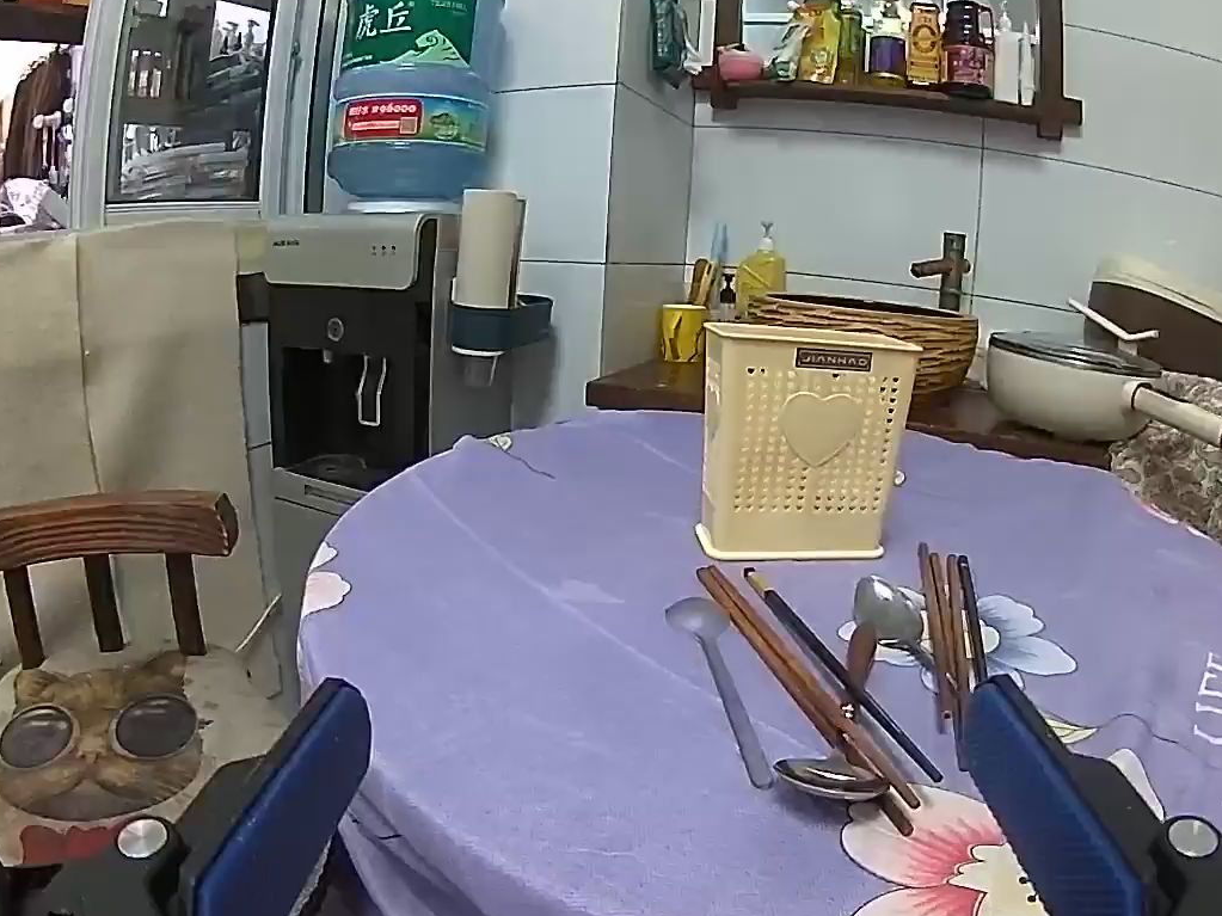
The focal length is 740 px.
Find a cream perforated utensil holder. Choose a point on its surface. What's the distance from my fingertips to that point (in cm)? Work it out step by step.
Where the fingertips would meet: at (661, 660), depth ~ 13.1 cm
Cream perforated utensil holder: at (805, 412), depth ~ 47.5 cm
Forward = object depth - fingertip depth = 47.5 - 13.1 = 34.4 cm
Right of the fingertips ~ 9.4 cm
Down from the fingertips ~ -7.2 cm
Straight-line distance = sqrt(forward**2 + right**2 + down**2) = sqrt(34.4**2 + 9.4**2 + (-7.2)**2) = 36.4 cm
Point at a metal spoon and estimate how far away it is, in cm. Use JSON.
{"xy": [826, 779], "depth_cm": 26.0}
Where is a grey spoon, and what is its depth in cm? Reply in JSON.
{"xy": [693, 616], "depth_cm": 41.4}
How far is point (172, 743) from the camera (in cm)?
38.5
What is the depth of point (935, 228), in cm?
131.9
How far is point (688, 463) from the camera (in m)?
0.698
